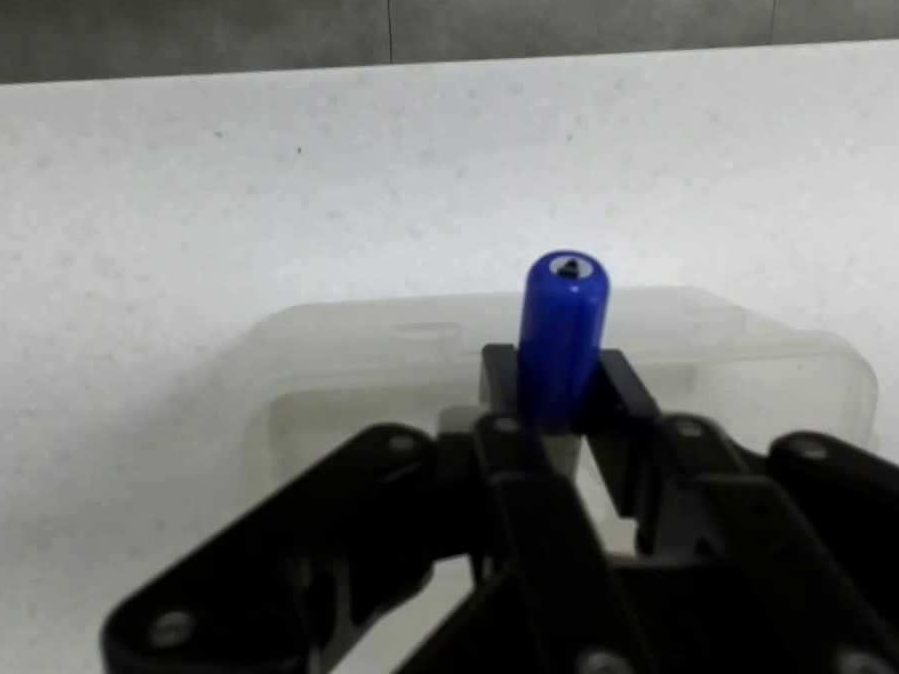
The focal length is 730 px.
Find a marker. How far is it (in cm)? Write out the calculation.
Location: (565, 292)
Opposite edges: (520, 335), (598, 348)
Span in the image = √((598 - 520)² + (348 - 335)²) = 79 px
True span ≈ 1.7 cm
Depth = focal length · true span / span in the image = 730 · 1.7 / 79 = 15.7 cm
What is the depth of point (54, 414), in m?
0.236
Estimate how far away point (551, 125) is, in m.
0.237
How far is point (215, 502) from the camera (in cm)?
25.6
